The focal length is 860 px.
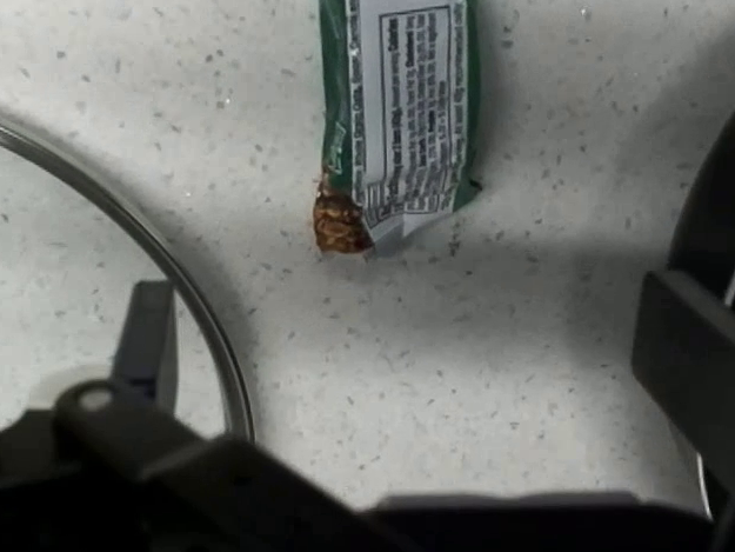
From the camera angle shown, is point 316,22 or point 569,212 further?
point 569,212

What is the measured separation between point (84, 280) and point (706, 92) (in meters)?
0.20

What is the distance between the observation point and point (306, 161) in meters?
0.26

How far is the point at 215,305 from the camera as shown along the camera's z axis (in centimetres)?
28.1

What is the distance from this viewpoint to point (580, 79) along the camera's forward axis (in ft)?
0.88

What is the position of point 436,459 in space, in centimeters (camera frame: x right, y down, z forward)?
(2.4, 6.7, 32.9)

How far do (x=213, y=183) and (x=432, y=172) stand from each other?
67 mm

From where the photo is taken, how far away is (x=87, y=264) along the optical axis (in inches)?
10.44

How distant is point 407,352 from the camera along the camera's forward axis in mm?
304

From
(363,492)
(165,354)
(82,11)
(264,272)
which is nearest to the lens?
(165,354)

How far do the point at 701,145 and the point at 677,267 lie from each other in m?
0.04

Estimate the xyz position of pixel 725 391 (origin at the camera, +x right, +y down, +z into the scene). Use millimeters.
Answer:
(53, 17, 141)

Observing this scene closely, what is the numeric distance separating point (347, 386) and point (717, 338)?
0.581 feet

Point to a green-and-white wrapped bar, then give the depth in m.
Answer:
(408, 37), 0.223 m

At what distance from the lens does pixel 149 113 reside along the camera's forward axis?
0.25 metres

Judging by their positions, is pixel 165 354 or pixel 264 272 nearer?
pixel 165 354

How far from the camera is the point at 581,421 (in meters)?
0.33

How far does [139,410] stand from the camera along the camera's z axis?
0.356 ft
